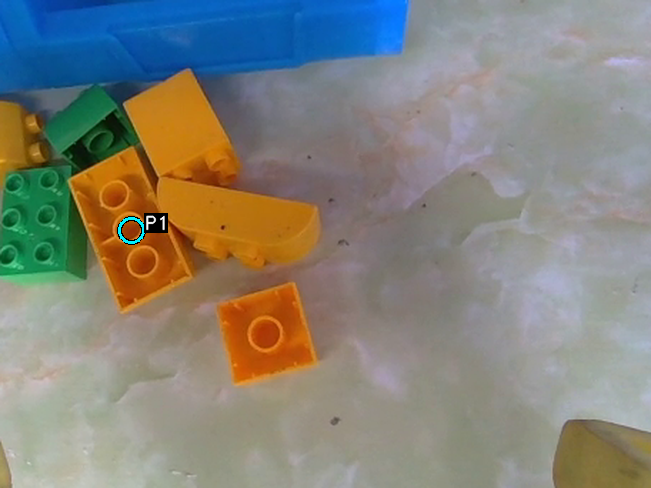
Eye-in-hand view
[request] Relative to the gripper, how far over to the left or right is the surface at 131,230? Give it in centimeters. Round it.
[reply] left: 6 centimetres
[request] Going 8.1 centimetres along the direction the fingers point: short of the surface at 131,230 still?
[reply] yep
